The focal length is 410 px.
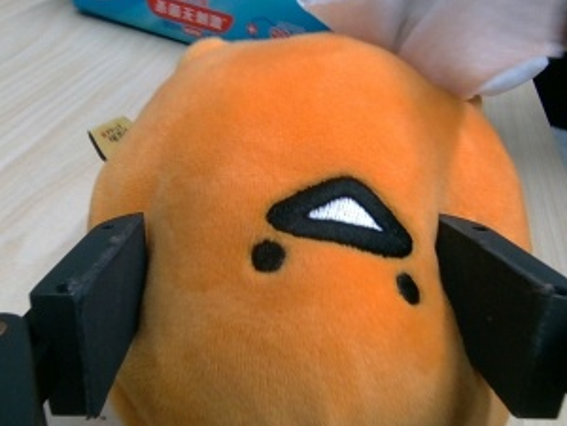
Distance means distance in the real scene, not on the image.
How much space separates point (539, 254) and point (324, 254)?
0.184 m

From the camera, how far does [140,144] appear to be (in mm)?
97

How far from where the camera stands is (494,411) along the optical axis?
0.285 ft

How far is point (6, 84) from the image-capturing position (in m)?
0.219

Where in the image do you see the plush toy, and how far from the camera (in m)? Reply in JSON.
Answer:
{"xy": [303, 269], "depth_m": 0.077}

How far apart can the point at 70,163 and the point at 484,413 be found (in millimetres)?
187

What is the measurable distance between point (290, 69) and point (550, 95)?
1586mm

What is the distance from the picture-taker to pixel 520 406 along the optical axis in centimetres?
7.3

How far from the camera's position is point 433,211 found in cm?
9.6

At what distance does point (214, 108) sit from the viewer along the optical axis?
3.59 inches

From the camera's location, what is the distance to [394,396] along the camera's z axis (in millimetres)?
71

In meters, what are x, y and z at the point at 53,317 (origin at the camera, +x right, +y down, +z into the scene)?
(-0.035, 0.016, 0.060)

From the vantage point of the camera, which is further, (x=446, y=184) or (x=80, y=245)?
(x=446, y=184)

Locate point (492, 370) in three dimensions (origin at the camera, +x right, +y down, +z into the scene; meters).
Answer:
(0.038, 0.029, 0.079)

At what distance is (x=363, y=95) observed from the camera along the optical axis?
9.6 cm

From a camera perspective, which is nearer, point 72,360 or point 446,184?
point 72,360

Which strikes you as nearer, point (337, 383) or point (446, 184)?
point (337, 383)
